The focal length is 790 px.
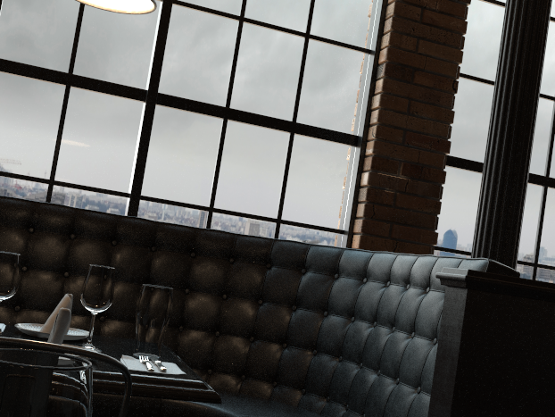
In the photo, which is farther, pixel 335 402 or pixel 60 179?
pixel 60 179

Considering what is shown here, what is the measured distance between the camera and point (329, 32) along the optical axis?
4.59 m

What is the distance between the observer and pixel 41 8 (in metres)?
4.16

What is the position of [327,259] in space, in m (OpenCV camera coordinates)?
(0.22, 0.23, 3.56)

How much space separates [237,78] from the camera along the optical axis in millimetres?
4432

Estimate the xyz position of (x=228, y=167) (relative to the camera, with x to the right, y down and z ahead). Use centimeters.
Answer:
(-27, -23, 440)

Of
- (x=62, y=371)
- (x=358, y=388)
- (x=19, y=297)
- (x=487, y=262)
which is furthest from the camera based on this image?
(x=19, y=297)

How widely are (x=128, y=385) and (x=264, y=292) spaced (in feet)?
6.29

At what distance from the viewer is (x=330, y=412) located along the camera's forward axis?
10.5ft

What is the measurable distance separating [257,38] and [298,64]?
27cm

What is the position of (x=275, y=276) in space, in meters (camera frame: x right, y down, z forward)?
(-0.01, 0.31, 3.66)

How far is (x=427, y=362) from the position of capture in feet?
8.67

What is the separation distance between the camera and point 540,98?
497 cm

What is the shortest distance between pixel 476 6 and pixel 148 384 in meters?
3.69

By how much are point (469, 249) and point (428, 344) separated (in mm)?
2208

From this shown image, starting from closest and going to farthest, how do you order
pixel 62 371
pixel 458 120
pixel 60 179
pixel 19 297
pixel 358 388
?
pixel 62 371, pixel 358 388, pixel 19 297, pixel 60 179, pixel 458 120

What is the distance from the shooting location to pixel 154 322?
2.33 m

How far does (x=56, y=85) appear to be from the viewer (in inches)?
164

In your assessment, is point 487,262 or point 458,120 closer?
point 487,262

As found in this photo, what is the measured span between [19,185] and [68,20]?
0.89 meters

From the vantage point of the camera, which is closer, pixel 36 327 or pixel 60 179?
pixel 36 327

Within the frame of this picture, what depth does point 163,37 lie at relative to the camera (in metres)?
4.24

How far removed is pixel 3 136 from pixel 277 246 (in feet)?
5.03
